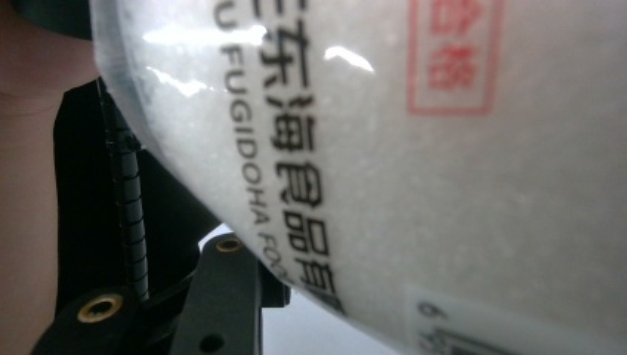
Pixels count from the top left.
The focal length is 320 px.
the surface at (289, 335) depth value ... 25cm
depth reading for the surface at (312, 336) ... 24cm
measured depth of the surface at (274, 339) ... 25cm
